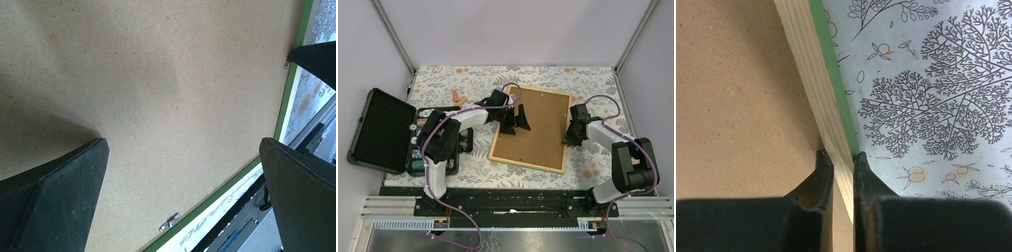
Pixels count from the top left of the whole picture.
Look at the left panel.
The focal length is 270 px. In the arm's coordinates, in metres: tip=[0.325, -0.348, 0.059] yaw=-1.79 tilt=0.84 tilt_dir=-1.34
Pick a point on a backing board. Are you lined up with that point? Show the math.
Backing board: at (111, 48)
Spot straight below the gripper: (149, 118)
Error right in the picture ≈ -0.022 m
Error up in the picture ≈ 0.052 m
Picture right, in the arm's axes = (cos(yaw), sin(yaw)) = (cos(-1.79), sin(-1.79)) = (-0.217, -0.976)
Picture up, in the arm's axes = (-sin(yaw), cos(yaw)) = (0.976, -0.217)
Move = error right * picture right + error up * picture up = -0.022 * (-0.217, -0.976) + 0.052 * (0.976, -0.217) = (0.056, 0.010) m
Goal = tip + move = (0.325, -0.348) + (0.056, 0.010) = (0.381, -0.338) m
Distance to move = sqrt(0.056^2 + 0.010^2) = 0.057 m
Lined up (within 0.02 m)? 0.057 >= 0.02, so no
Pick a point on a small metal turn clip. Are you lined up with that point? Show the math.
Small metal turn clip: at (169, 222)
Spot straight below the gripper: (149, 118)
Error right in the picture ≈ 0.015 m
Error up in the picture ≈ -0.127 m
Picture right, in the arm's axes = (cos(yaw), sin(yaw)) = (cos(-1.79), sin(-1.79)) = (-0.217, -0.976)
Picture up, in the arm's axes = (-sin(yaw), cos(yaw)) = (0.976, -0.217)
Move = error right * picture right + error up * picture up = 0.015 * (-0.217, -0.976) + (-0.127) * (0.976, -0.217) = (-0.127, 0.013) m
Goal = tip + move = (0.325, -0.348) + (-0.127, 0.013) = (0.198, -0.335) m
Distance to move = sqrt((-0.127)^2 + 0.013^2) = 0.128 m
Lined up (within 0.02 m)? 0.128 >= 0.02, so no
